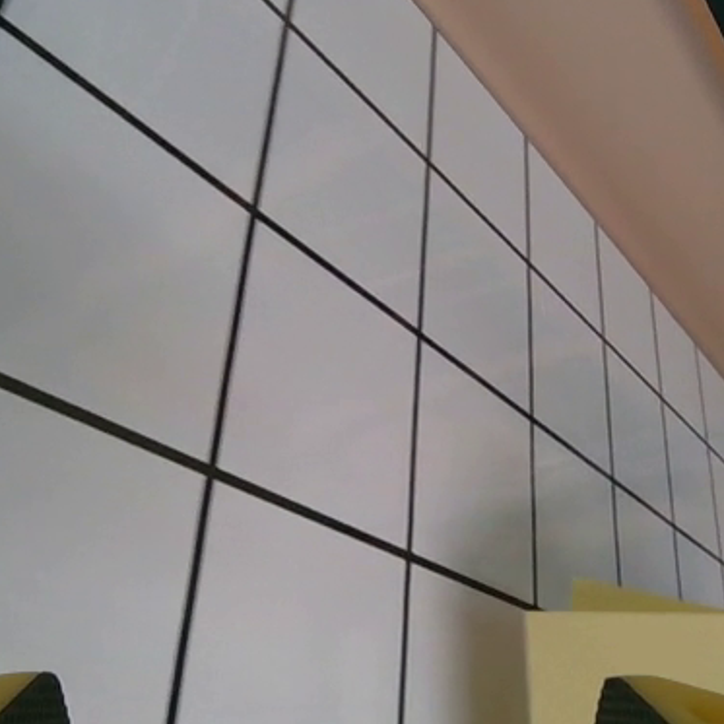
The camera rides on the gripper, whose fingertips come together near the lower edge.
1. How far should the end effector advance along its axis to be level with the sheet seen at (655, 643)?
14.2 cm
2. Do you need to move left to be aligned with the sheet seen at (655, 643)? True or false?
false
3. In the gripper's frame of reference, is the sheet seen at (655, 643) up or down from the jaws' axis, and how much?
down: 11.7 cm
